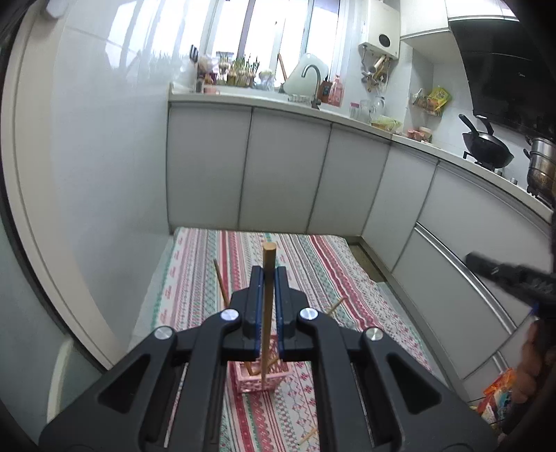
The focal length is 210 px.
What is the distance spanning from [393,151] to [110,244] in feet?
4.818

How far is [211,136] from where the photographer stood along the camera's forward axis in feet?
3.041

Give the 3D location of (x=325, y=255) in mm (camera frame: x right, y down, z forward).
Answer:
(186, 116, 692)

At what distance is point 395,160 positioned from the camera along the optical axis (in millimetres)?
1109

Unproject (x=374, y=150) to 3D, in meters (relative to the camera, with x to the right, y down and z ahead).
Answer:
(0.642, -0.431, 1.140)

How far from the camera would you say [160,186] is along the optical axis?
35.09 inches

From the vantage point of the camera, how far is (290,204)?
1.194 meters

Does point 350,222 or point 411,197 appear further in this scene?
point 350,222

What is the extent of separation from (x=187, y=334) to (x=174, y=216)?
111.3cm

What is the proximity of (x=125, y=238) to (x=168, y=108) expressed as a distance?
0.616m

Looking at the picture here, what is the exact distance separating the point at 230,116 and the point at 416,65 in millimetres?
1521

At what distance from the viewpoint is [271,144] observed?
1010 mm

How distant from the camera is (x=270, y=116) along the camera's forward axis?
94.1cm

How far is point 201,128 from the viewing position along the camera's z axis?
89.5 centimetres

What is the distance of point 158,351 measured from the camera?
53 millimetres

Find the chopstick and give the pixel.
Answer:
(268, 303)

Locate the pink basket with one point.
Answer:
(259, 381)

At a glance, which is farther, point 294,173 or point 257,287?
point 294,173

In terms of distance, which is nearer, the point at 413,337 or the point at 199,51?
the point at 413,337
